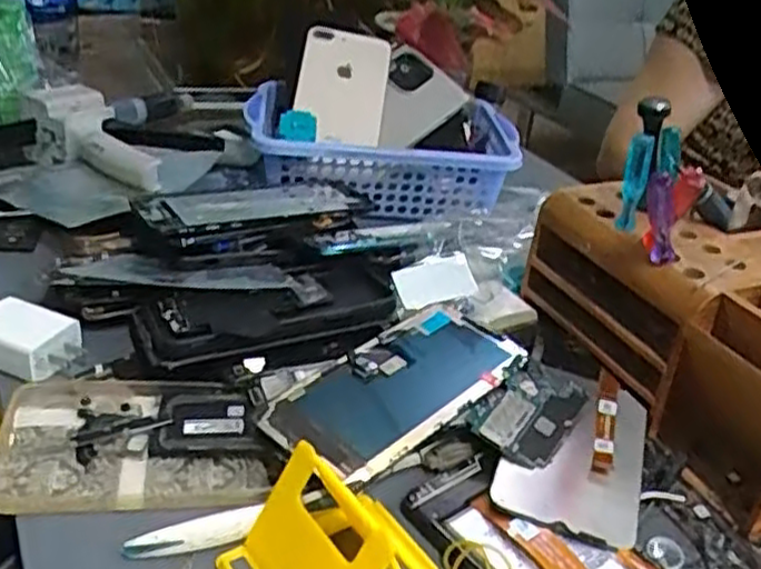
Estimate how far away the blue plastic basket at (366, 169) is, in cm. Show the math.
Endpoints: (251, 138), (523, 164)
Physical size ≈ 24.0 cm
Apparent size = √((523 - 251)² + (164 - 138)²) = 273 px
Focal length ≈ 790 px
Distance from the camera = focal length · physical size / apparent size = 790 · 24.0 / 273 = 69.5 cm
